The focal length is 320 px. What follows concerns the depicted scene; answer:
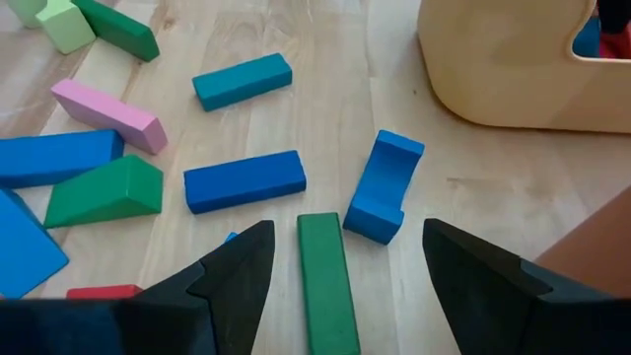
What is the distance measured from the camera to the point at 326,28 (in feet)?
0.985

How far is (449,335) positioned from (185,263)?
147 millimetres

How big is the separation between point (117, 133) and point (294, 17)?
0.633ft

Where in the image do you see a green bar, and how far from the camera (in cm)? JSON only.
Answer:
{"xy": [325, 271], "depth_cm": 16.7}

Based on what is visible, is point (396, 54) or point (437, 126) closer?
point (437, 126)

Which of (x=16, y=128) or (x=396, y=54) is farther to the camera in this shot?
(x=396, y=54)

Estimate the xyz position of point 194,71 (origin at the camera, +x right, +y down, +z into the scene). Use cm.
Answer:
(-9.9, -8.6, 25.7)

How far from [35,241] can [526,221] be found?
0.288 m

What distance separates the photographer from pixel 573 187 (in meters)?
0.223

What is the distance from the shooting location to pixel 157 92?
9.56 inches

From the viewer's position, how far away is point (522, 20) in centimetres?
16.8

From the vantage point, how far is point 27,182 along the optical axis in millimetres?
188

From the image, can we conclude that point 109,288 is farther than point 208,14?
No

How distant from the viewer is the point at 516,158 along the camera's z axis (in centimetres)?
23.4

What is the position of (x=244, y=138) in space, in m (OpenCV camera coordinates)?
(-0.052, -0.028, 0.226)

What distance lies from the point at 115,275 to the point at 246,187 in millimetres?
84

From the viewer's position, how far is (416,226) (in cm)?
19.9

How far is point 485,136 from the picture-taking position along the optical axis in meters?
0.243
